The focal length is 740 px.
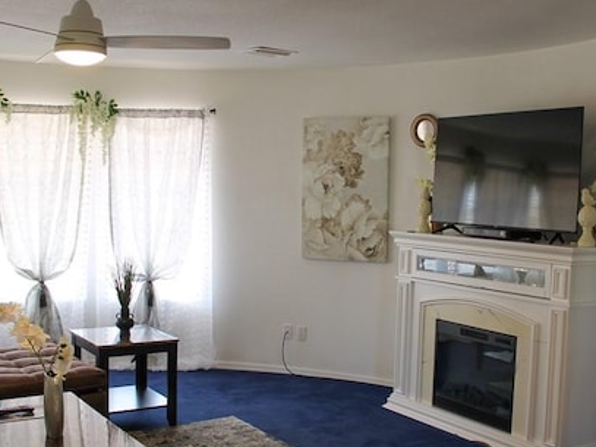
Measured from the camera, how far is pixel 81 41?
3271 mm

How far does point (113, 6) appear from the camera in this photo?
3924 millimetres

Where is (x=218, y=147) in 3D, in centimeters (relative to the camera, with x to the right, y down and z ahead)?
(-65, -63, 613)

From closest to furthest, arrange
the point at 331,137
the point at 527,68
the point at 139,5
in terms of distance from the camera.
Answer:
the point at 139,5 → the point at 527,68 → the point at 331,137

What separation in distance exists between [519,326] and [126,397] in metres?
2.49

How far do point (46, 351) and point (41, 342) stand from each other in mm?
1651

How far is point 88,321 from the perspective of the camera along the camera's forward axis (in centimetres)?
605

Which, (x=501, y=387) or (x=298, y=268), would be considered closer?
(x=501, y=387)

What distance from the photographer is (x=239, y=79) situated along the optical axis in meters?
6.05

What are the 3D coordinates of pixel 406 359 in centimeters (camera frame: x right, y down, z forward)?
(73, 91, 495)

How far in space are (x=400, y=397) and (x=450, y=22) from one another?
97.1 inches

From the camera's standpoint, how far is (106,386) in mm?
4303

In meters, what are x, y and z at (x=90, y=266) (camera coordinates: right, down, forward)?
(-1.66, 0.34, 6.04)

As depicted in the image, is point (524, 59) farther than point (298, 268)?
No

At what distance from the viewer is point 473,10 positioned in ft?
12.4

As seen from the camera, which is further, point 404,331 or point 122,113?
point 122,113

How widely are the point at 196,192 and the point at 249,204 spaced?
441 millimetres

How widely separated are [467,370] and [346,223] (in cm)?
163

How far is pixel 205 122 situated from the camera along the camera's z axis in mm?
6095

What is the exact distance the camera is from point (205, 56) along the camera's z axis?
537 cm

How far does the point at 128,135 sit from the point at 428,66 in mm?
2437

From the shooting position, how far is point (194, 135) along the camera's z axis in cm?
609

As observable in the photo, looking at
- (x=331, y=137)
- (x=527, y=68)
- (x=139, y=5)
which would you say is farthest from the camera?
(x=331, y=137)
